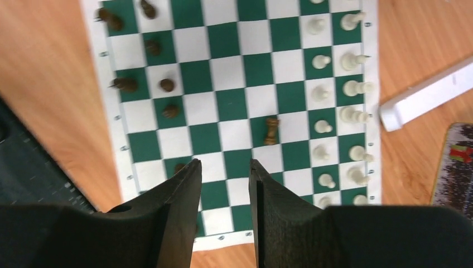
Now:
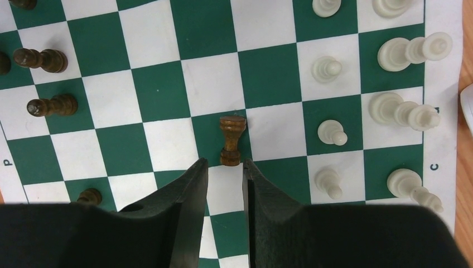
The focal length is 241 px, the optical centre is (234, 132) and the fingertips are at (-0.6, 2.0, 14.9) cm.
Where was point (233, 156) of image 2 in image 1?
[273, 139]
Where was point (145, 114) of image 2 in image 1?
[220, 117]
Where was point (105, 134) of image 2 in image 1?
[194, 129]
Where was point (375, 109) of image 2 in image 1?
[342, 115]
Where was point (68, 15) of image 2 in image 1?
[180, 59]
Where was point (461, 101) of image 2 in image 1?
[380, 111]
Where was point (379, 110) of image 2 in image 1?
[344, 115]
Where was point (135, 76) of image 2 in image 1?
[216, 95]
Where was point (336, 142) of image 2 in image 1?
[324, 131]
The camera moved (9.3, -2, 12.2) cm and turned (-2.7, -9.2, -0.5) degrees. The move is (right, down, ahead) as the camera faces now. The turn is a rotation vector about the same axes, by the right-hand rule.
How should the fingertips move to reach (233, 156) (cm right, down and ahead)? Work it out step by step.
In image 1: (273, 139)
Lens distortion: small
Corrected for the turn = (273, 139) rotated by (2.7, 9.2, 0.5) degrees = (314, 128)
Parallax in x = 314 - 233 = 81 px
Pixels from centre = 314 - 234 = 80 px
Depth = (focal length × move right - pixels from centre × move ahead) / parallax = (241 × 9.3 - 80 × 12.2) / 81 = (2241.3 - 976) / 81 = 1265.3 / 81 = 15.6 cm
Right of the camera = (x - centre x) × depth / focal length = (233 - 234) × 15.6 / 241 = -0.1 cm
Down from the camera = (y - centre y) × depth / focal length = (156 - 132) × 15.6 / 241 = 1.6 cm
From the fingertips = (right, down, depth) - fingertips = (-0.1, 1.6, 15.6) - (-0.6, 2.0, 14.9) = (0.5, -0.4, 0.7) cm
If I closed now, would that point be between the fingertips? maybe
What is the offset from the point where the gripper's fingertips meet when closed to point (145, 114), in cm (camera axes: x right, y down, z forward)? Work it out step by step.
In image 1: (220, 117)
Lens distortion: small
Corrected for the turn = (220, 117) rotated by (2.7, 9.2, 0.5) degrees = (259, 106)
Parallax in x = 259 - 145 = 114 px
Pixels from centre = 259 - 234 = 25 px
Depth = (focal length × move right - pixels from centre × move ahead) / parallax = (241 × 9.3 - 25 × 12.2) / 114 = (2241.3 - 305) / 114 = 1936.3 / 114 = 17.0 cm
Right of the camera = (x - centre x) × depth / focal length = (145 - 234) × 17.0 / 241 = -6.3 cm
Down from the camera = (y - centre y) × depth / focal length = (114 - 132) × 17.0 / 241 = -1.3 cm
From the fingertips = (right, down, depth) - fingertips = (-6.3, -1.3, 17.0) - (-0.6, 2.0, 14.9) = (-5.7, -3.3, 2.1) cm
If I closed now, would that point be between the fingertips? no
